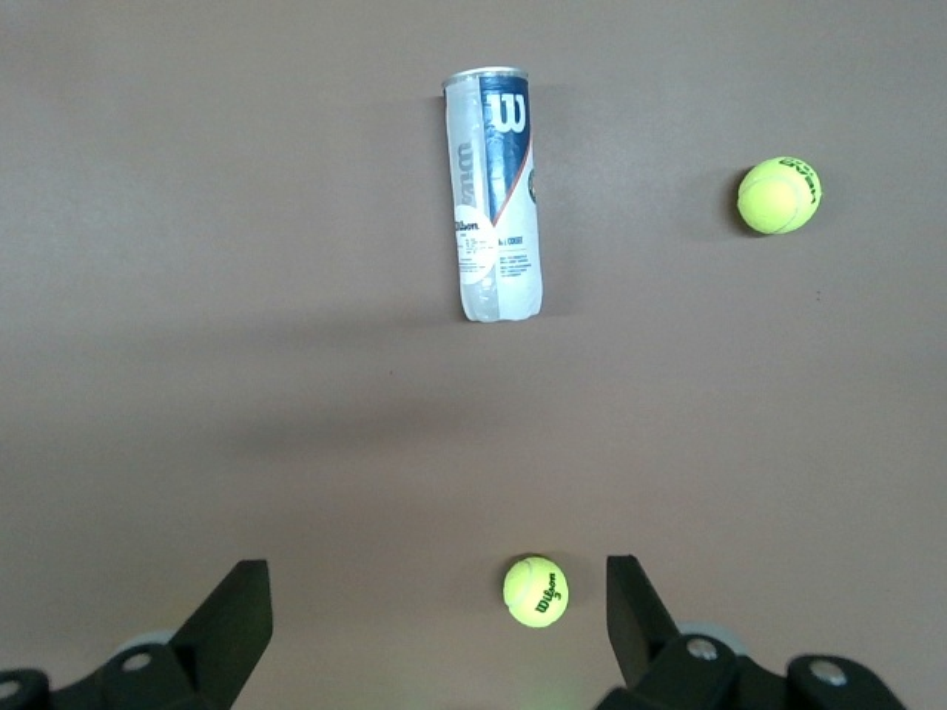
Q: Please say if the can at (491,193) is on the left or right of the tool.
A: right
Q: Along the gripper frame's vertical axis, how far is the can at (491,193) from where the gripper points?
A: up by 15.7 cm
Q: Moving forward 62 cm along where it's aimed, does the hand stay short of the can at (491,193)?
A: no
